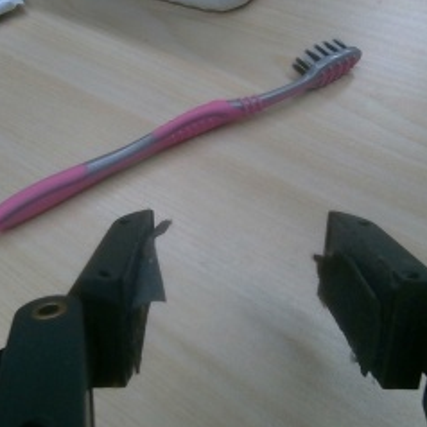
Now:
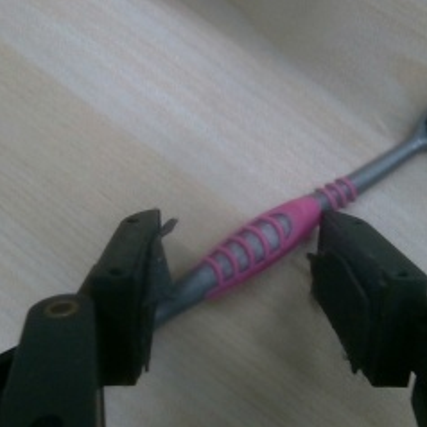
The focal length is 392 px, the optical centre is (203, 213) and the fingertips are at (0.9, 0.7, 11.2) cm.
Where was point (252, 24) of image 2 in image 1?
[184, 45]
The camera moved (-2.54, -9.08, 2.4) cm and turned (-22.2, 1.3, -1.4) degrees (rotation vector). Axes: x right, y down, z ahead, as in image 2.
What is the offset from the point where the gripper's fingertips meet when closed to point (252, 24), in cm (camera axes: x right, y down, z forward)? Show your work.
Match in image 1: (184, 45)
Lens distortion: small
Without the rotation = (184, 45) rotated by (22.2, -1.3, 1.4) degrees = (175, -186)
Disparity in y = -186 - 24 = -210 px
Pixels from centre = -186 - 213 = -399 px
Depth = (focal length × move down - pixels from centre × move ahead) / disparity = (392 × (-9.08) - (-399) × 2.4) / (-210) = (-3559.36 - (-957.6)) / (-210) = -2601.76 / (-210) = 12.4 cm
Right of the camera = (x - centre x) × depth / focal length = (252 - 203) × 12.4 / 392 = 1.6 cm
Down from the camera = (y - centre y) × depth / focal length = (24 - 213) × 12.4 / 392 = -6.0 cm
From the fingertips = (right, down, depth) - fingertips = (1.6, -6.0, 12.4) - (0.9, 0.7, 11.2) = (0.7, -6.7, 1.2) cm
Would closing now pinch that exact spot? no
